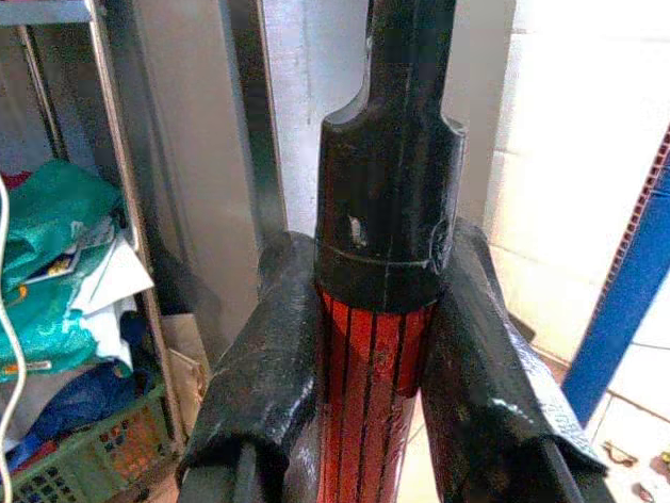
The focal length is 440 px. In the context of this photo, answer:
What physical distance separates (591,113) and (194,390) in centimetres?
90.9

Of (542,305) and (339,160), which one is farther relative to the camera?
(542,305)

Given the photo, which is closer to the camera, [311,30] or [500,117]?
[311,30]

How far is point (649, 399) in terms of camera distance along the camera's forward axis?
38.36 inches

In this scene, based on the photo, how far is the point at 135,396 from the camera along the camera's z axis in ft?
2.301

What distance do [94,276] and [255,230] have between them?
246 mm

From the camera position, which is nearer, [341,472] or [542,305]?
[341,472]

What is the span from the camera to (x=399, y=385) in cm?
7.8

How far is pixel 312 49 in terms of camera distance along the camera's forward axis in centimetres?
46.1

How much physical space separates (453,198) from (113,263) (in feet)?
2.145

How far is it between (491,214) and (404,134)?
105.6cm

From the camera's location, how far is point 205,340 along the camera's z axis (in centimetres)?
83.0

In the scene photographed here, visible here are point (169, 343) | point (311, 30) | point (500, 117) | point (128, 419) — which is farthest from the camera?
point (500, 117)

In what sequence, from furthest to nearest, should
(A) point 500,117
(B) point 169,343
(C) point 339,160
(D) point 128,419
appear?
(A) point 500,117
(B) point 169,343
(D) point 128,419
(C) point 339,160

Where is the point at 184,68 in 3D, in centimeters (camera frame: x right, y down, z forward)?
(-17.8, -21.8, 51.5)

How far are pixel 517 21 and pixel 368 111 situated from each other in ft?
3.207

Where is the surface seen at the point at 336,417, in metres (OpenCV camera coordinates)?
(0.000, 0.033, 0.088)

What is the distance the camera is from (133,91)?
0.620 meters

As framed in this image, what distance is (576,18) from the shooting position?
2.573 ft

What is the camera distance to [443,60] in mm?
60

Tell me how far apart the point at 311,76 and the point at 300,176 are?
0.110 meters

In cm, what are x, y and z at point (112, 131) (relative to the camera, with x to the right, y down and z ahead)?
(-29.0, -15.7, 56.5)

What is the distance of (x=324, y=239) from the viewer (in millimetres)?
70
